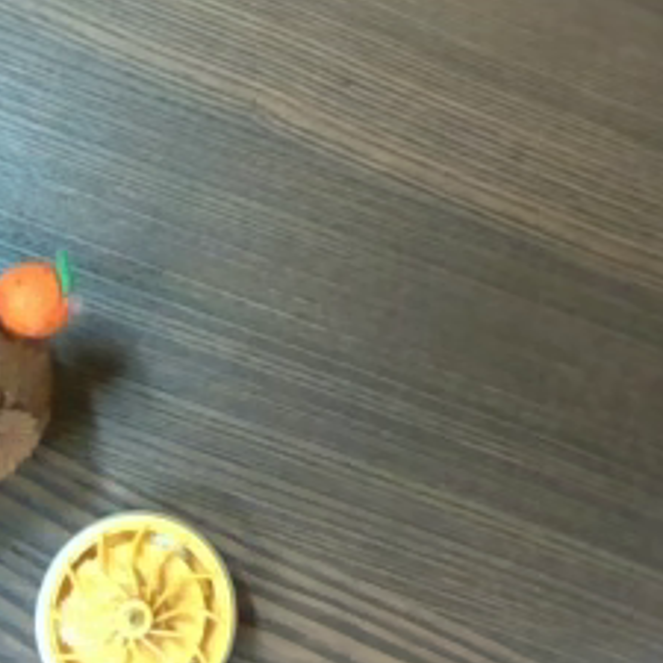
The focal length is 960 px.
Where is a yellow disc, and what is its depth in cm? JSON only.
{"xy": [134, 614], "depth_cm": 24.3}
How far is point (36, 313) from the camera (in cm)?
24.5
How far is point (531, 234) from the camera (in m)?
0.311
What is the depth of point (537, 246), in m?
0.309
